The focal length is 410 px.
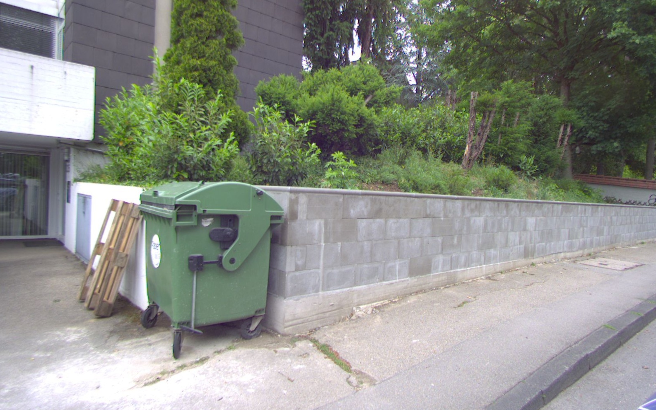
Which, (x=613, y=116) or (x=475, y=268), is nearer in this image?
(x=475, y=268)

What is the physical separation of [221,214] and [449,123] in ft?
36.8

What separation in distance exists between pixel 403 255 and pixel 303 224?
1.70 metres

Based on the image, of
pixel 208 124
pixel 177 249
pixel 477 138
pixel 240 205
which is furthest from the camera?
pixel 477 138

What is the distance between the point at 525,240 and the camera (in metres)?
7.59

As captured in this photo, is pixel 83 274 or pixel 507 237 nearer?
pixel 83 274

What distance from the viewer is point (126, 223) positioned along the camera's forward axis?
440 cm

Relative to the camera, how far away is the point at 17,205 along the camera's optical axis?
9.28 m

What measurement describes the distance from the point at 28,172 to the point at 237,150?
23.6ft

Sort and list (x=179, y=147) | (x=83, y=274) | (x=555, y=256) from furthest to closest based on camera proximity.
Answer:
(x=555, y=256)
(x=83, y=274)
(x=179, y=147)

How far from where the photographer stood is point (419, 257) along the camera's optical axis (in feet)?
17.9

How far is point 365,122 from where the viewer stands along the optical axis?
7442mm

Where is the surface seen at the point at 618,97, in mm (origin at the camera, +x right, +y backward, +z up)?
(11602, -16588, 4111)

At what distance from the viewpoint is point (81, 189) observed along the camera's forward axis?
7188 mm

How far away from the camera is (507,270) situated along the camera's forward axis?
23.2 ft

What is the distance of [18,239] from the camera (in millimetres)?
9022

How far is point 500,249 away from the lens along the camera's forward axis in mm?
6975

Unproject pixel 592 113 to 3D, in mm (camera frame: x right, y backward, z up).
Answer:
(11212, -17573, 3729)

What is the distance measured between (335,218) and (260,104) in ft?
7.07

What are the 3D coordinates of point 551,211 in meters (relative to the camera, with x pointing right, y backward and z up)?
(4.48, -8.31, -0.13)

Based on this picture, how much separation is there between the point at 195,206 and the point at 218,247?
16.1 inches

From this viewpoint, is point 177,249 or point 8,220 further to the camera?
point 8,220

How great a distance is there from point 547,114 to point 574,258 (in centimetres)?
662
